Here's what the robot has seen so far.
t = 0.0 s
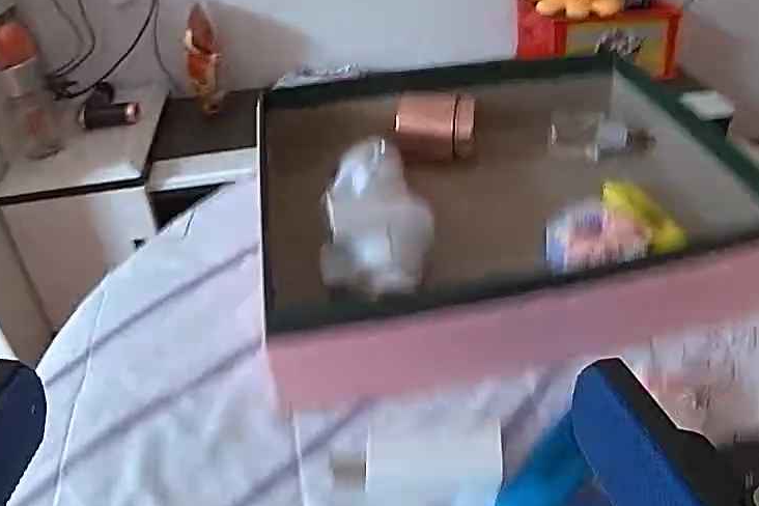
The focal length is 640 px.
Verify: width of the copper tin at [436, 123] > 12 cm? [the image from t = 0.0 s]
no
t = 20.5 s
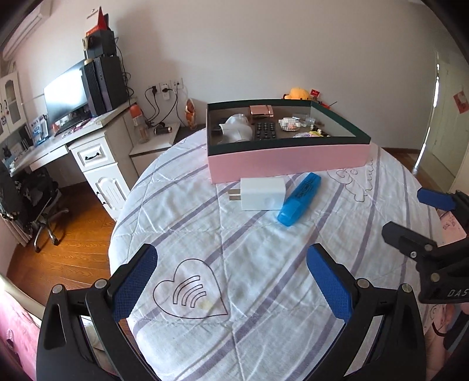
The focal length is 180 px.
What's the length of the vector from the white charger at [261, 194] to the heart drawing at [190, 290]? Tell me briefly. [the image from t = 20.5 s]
Around 12.0 cm, point to point.
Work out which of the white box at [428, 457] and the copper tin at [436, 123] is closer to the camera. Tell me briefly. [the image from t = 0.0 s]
The white box is closer.
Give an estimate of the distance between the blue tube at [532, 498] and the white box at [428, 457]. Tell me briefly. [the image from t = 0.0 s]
approx 4.5 cm
